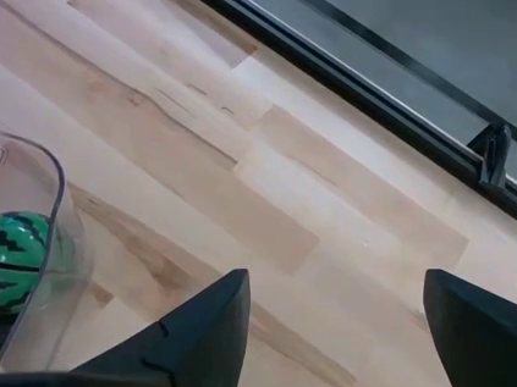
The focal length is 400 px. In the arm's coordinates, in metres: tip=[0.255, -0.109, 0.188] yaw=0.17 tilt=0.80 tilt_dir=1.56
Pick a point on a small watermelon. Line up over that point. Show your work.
Small watermelon: pixel (0, 259)
Going straight down, the gripper lands at: (276, 353)
Offset right in the image ≈ -0.163 m
Offset up in the image ≈ 0.041 m
Image right, in the arm's axes = (cos(yaw), sin(yaw)) = (cos(0.17), sin(0.17)) = (0.986, 0.169)
Image up, in the arm's axes = (-sin(yaw), cos(yaw)) = (-0.169, 0.986)
Move = offset right × image right + offset up × image up = -0.163 × (0.986, 0.169) + 0.041 × (-0.169, 0.986) = (-0.168, 0.013) m
Goal = tip + move = (0.255, -0.109) + (-0.168, 0.013) = (0.087, -0.096) m
Length of the move = √((-0.168)² + 0.013²) = 0.169 m
Already lined up (within 0.02 m)? 0.169 ≥ 0.02, so no
